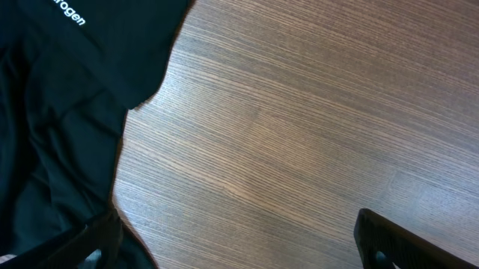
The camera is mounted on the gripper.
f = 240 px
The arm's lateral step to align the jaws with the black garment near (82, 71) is 0.16 m to the left.
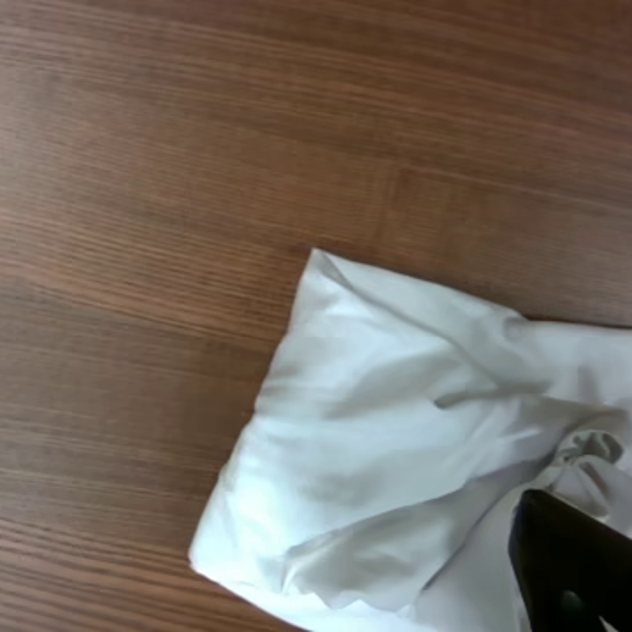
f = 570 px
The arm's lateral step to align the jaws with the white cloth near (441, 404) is 0.10 m to the right.
